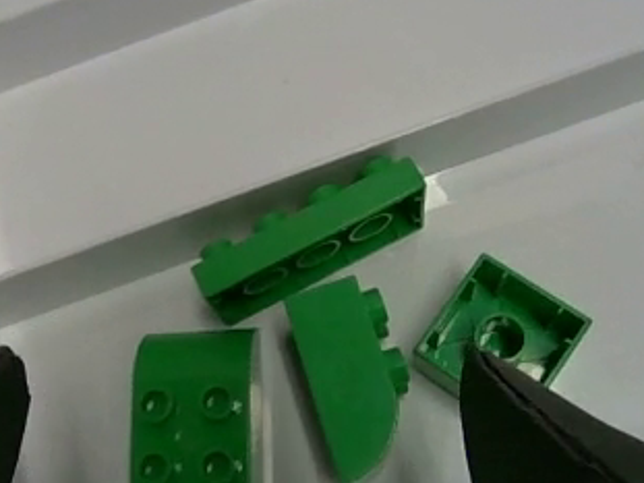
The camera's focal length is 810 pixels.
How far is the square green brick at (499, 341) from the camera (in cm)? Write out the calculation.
Physical size ~ 3.2 cm
Endpoints: (445, 306), (554, 378)
Size in the image = sqrt((554 - 445)**2 + (378 - 306)**2) = 131 px
Depth = focal length * physical size / size in the image = 810 * 3.2 / 131 = 19.8 cm
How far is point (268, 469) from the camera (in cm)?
22.1
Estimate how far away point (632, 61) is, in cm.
21.6
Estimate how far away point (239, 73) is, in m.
0.260
